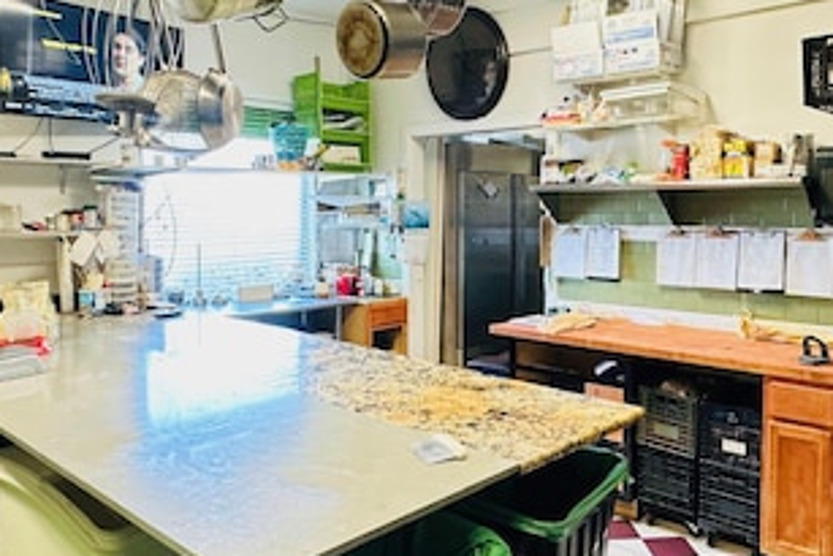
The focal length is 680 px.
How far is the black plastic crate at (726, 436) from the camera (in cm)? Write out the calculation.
Edge pixels: (732, 403), (733, 467)
True size ≈ 26.7 cm
Size in the image = √((733 - 732)² + (467 - 403)²) = 64 px
Distance from the camera = focal length × true size / size in the image = 680 × 26.7 / 64 = 283.7 cm
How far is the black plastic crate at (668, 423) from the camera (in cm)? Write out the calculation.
Edge pixels: (672, 379), (672, 454)
True size ≈ 33.7 cm
Size in the image = 454 - 379 = 75 px
Distance from the camera = focal length × true size / size in the image = 680 × 33.7 / 75 = 305.5 cm
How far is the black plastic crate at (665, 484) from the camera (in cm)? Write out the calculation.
Edge pixels: (665, 450), (665, 520)
True size ≈ 31.8 cm
Size in the image = 520 - 450 = 70 px
Distance from the camera = focal length × true size / size in the image = 680 × 31.8 / 70 = 308.9 cm
